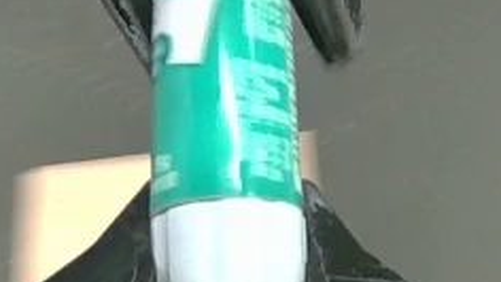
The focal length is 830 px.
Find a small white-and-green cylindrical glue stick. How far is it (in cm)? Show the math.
Position in the image: (228, 225)
Opposite edges: (153, 53), (291, 53)
Span in the image = 291 − 153 = 138 px
Real span ≈ 1.9 cm
Depth = focal length × real span / span in the image = 830 × 1.9 / 138 = 11.4 cm
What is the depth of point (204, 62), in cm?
10.9
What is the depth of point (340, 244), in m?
0.116
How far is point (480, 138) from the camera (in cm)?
43.3
